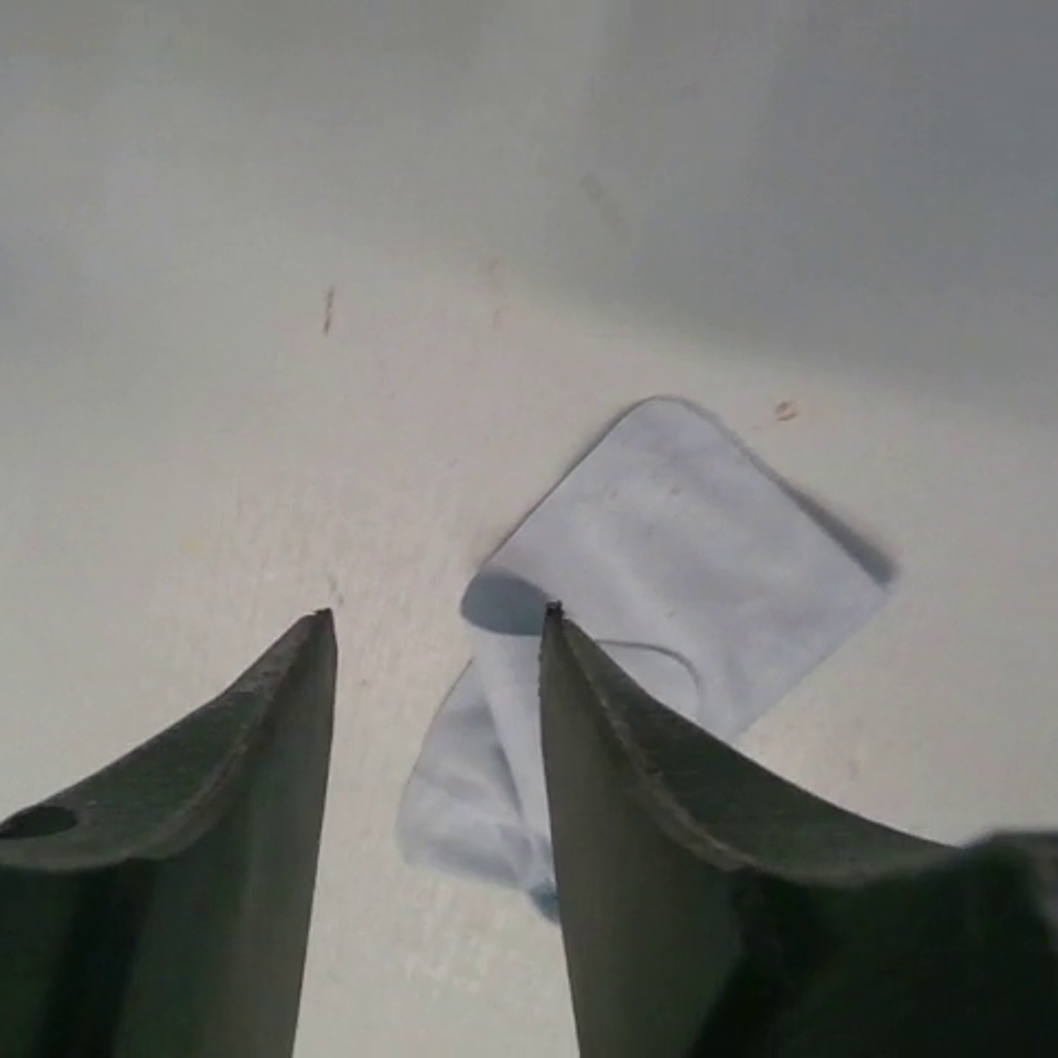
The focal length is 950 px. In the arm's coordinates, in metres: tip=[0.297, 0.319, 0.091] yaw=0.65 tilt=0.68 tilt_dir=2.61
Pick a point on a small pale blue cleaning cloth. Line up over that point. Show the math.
Small pale blue cleaning cloth: pixel (699, 567)
Going straight down, the gripper lands at: (536, 513)
Offset right in the picture ≈ 0.038 m
Offset up in the picture ≈ -0.010 m
Picture right, in the arm's axes = (cos(yaw), sin(yaw)) = (cos(0.65), sin(0.65)) = (0.796, 0.605)
Picture up, in the arm's axes = (-sin(yaw), cos(yaw)) = (-0.605, 0.796)
Move = offset right × picture right + offset up × picture up = 0.038 × (0.796, 0.605) + (-0.010) × (-0.605, 0.796) = (0.036, 0.015) m
Target = tip + move = (0.297, 0.319) + (0.036, 0.015) = (0.333, 0.334) m
Length of the move = √(0.036² + 0.015²) = 0.039 m
Lined up to begin with (within 0.02 m)? 0.039 ≥ 0.02, so no
